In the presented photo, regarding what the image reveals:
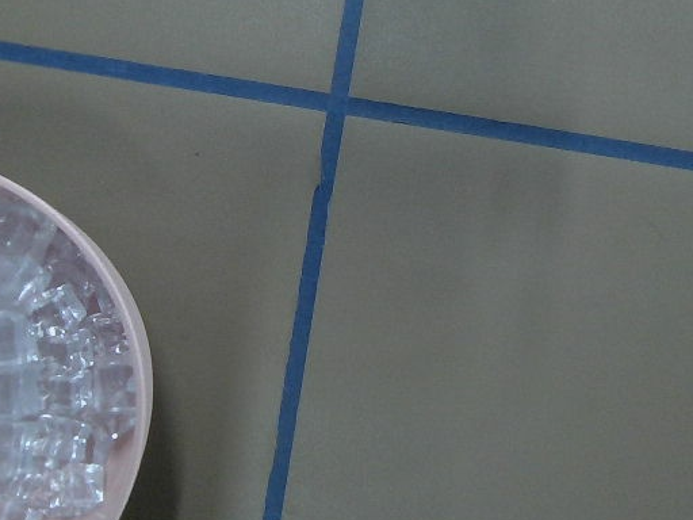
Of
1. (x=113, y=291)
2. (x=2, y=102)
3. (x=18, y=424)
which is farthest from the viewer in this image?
(x=2, y=102)

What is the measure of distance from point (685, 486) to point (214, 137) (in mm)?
328

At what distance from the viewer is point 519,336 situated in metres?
0.35

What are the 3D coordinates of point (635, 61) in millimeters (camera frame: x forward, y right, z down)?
(346, 160, -110)

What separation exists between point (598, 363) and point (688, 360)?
0.05 metres

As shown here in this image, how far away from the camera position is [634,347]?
34.9cm

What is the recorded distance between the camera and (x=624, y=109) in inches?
13.65

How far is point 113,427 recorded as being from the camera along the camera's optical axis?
0.30 meters

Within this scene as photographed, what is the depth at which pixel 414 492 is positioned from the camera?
349 mm

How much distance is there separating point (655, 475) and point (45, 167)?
380mm

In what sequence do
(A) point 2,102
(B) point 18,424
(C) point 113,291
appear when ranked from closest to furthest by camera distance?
1. (C) point 113,291
2. (B) point 18,424
3. (A) point 2,102

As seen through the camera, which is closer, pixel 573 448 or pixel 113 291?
pixel 113 291

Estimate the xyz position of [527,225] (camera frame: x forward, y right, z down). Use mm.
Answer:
(347, 100, -19)

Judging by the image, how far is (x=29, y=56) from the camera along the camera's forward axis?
341mm

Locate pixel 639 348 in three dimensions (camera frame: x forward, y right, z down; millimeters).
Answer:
(350, 164, 50)

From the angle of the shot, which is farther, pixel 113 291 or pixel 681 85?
pixel 681 85

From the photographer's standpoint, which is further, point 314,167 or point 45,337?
point 314,167

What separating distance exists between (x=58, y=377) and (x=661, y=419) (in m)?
0.32

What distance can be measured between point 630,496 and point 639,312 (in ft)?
0.34

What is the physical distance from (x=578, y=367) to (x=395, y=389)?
4.05 inches

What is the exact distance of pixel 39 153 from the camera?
0.34 m

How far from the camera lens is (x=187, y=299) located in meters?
0.34

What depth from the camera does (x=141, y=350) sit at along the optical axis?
0.874ft
